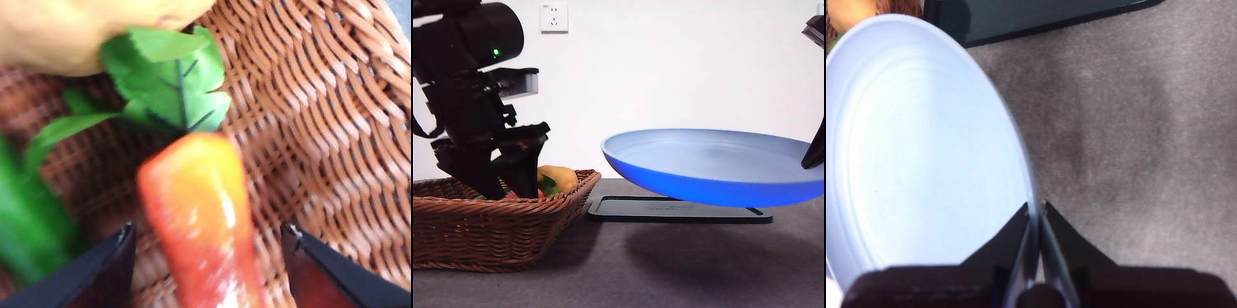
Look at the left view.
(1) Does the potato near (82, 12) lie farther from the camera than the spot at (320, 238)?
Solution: no
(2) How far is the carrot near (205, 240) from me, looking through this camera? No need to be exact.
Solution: roughly 12 cm
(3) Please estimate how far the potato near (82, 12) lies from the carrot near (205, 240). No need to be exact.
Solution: roughly 8 cm
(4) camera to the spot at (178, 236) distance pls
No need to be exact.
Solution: roughly 12 cm
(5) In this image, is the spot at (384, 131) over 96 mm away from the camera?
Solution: yes
